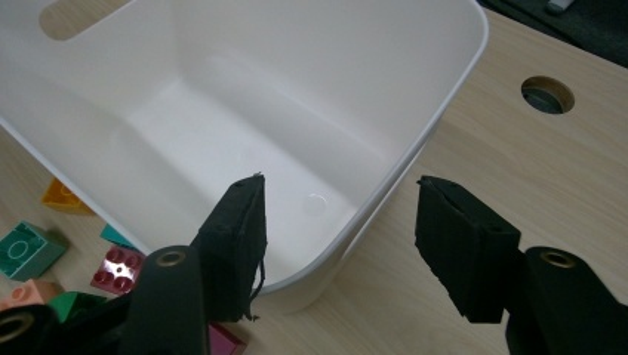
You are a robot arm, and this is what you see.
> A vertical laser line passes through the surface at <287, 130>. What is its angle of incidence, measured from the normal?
~3°
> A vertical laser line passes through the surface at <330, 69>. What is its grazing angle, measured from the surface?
~9°
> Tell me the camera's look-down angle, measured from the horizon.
~62°
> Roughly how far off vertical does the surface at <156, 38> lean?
~3°
